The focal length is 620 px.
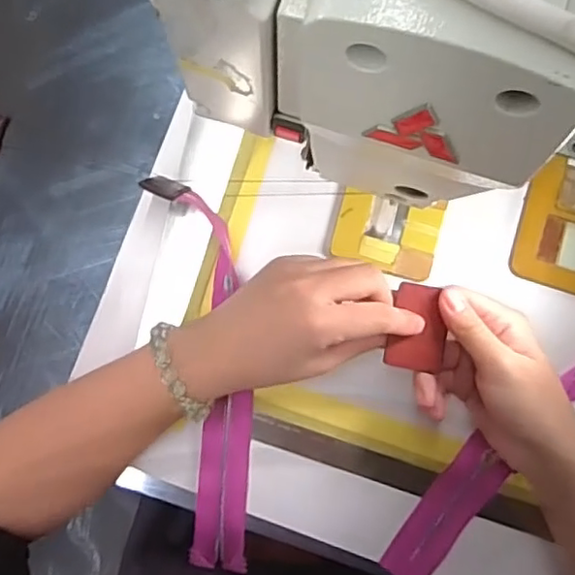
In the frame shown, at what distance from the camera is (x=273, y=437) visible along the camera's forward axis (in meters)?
0.42

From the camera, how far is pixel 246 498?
1.372ft

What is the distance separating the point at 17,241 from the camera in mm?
433

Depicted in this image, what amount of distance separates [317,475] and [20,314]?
23.2cm

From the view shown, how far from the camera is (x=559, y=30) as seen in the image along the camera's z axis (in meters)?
0.17

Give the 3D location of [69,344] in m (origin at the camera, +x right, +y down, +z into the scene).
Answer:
(-0.150, 0.038, 0.423)

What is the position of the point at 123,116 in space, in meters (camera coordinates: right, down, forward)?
(-0.120, -0.125, 0.437)

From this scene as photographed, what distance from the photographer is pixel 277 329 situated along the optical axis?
0.34 m

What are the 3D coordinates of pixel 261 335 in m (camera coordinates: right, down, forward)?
(-0.015, 0.025, 0.341)

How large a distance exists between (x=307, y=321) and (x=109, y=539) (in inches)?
16.33

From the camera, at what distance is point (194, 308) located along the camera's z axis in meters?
0.43

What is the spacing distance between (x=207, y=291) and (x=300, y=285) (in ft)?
0.37

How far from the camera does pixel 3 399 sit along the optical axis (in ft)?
1.37

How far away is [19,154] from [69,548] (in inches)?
15.08

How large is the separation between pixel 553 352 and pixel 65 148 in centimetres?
37.3

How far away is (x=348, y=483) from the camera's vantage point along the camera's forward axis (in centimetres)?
42.8

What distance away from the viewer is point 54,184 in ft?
1.43

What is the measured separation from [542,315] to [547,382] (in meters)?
0.09
